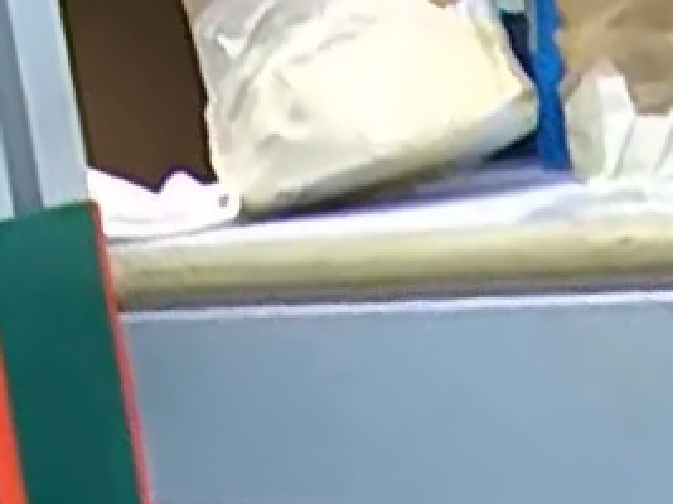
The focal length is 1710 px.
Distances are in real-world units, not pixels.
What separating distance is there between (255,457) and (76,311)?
55mm

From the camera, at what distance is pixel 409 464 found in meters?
0.38

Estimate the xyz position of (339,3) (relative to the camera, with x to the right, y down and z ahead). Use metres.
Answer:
(0.001, -0.063, 0.435)

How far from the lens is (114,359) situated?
16.61 inches

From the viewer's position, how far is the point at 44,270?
403mm

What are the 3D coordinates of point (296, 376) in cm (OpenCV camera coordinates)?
(-0.9, 2.9, 39.1)

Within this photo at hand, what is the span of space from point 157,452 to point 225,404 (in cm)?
2.6

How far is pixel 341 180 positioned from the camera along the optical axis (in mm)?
447

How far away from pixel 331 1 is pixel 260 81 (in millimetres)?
27

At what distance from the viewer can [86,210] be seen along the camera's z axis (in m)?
0.41

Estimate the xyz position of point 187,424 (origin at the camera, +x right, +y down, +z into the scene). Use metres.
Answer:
(-0.036, 0.042, 0.413)

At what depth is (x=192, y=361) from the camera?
0.40 m

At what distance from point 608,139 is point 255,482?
0.407 ft

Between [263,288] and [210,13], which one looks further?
[210,13]

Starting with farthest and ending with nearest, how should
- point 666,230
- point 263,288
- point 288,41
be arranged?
1. point 288,41
2. point 263,288
3. point 666,230

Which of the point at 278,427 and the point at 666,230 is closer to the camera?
the point at 666,230

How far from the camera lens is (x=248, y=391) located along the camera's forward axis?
39.9cm

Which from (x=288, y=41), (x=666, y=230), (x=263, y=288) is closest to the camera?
(x=666, y=230)

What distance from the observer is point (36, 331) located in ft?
1.32

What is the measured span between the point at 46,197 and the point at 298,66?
7.3cm

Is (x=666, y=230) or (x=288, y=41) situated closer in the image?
(x=666, y=230)

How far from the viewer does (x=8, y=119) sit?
39.9 centimetres

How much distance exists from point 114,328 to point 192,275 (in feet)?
0.09
